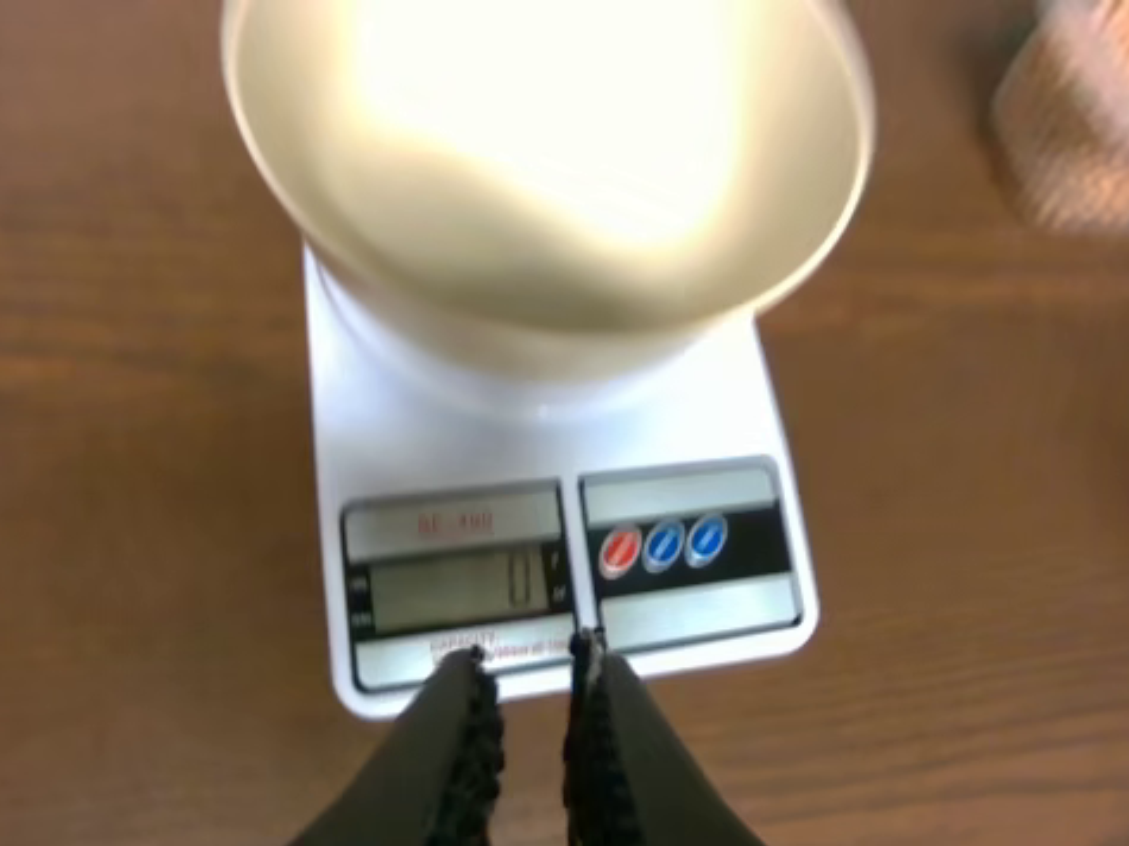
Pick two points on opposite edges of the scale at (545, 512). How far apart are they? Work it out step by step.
Real size ≈ 15.1 cm
Edge pixels: (318, 486), (785, 448)
Apparent size = sqrt((785 - 318)^2 + (486 - 448)^2) = 469 px
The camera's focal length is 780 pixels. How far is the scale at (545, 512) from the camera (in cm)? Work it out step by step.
Depth = focal length * real size / apparent size = 780 * 15.1 / 469 = 25.1 cm
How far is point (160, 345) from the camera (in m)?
0.257
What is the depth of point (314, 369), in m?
0.241
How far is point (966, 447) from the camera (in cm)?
29.2
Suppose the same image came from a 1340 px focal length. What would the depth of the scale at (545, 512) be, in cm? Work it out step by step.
Depth = focal length * real size / apparent size = 1340 * 15.1 / 469 = 43.1 cm
